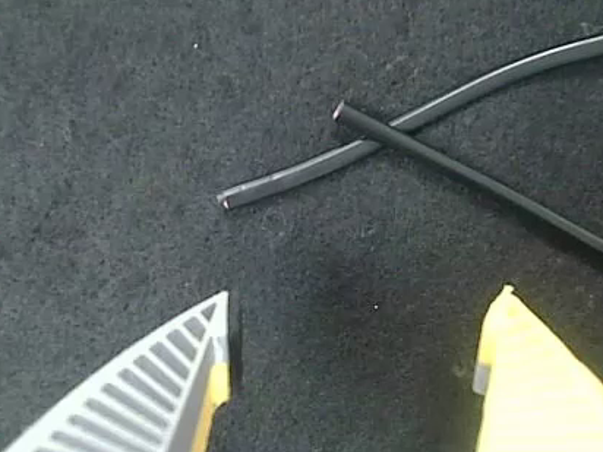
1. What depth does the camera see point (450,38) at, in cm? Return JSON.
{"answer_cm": 15.3}
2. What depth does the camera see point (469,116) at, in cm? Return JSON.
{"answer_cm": 15.6}
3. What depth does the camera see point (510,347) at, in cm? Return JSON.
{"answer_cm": 11.6}
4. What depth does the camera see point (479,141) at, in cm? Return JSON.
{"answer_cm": 15.7}
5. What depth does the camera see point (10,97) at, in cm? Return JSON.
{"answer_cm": 14.5}
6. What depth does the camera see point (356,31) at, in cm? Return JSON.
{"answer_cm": 15.1}
